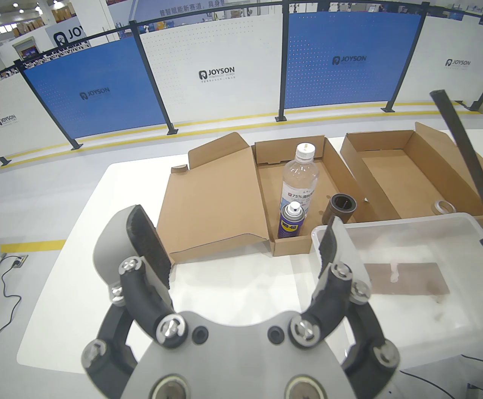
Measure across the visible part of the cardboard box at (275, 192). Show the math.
Physical size ≈ 48.9 cm
Endpoints: (163, 200), (358, 187)
Size in the image = √((358 − 163)² + (200 − 187)²) = 195 px
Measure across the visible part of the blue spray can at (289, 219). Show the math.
Physical size ≈ 4.1 cm
Endpoints: (280, 218), (303, 222)
Size in the image = √((303 − 280)² + (222 − 218)²) = 23 px
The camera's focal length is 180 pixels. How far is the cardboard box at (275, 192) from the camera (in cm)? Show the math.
Distance = focal length × physical size ÷ size in the image = 180 × 48.9 ÷ 195 = 45.1 cm
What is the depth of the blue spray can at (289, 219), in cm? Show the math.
Distance = focal length × physical size ÷ size in the image = 180 × 4.1 ÷ 23 = 32.1 cm
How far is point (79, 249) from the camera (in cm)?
43.6
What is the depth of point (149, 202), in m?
0.512
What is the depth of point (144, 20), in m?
1.636
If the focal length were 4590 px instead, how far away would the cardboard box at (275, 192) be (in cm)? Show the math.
Distance = focal length × physical size ÷ size in the image = 4590 × 48.9 ÷ 195 = 1151.0 cm
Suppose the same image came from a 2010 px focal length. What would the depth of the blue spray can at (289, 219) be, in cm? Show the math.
Distance = focal length × physical size ÷ size in the image = 2010 × 4.1 ÷ 23 = 358.3 cm
